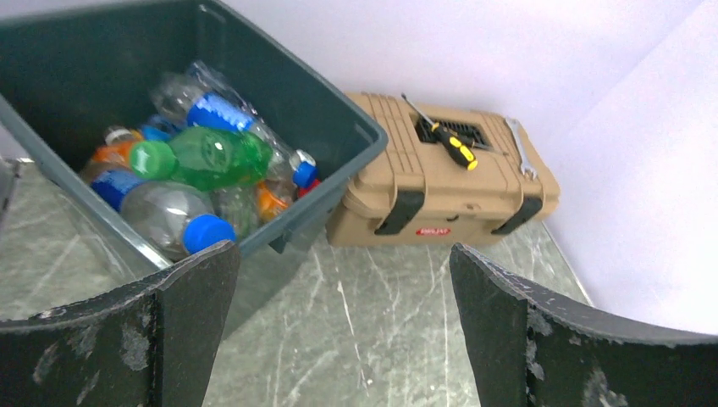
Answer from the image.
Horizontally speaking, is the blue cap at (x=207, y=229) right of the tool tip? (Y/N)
N

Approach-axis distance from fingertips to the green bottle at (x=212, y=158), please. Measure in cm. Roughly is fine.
The green bottle at (x=212, y=158) is 16 cm ahead.

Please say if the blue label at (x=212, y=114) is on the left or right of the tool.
Left, that's it.

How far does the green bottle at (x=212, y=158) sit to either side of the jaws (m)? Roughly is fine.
0.13 m left, more or less.

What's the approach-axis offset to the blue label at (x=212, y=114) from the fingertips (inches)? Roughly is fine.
11 in ahead.

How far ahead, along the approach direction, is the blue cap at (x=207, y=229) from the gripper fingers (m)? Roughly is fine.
About 0.06 m.

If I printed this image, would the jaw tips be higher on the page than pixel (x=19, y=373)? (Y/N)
Y.

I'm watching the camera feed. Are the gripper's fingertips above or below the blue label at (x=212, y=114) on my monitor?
The gripper's fingertips appear below the blue label at (x=212, y=114) in the camera image.

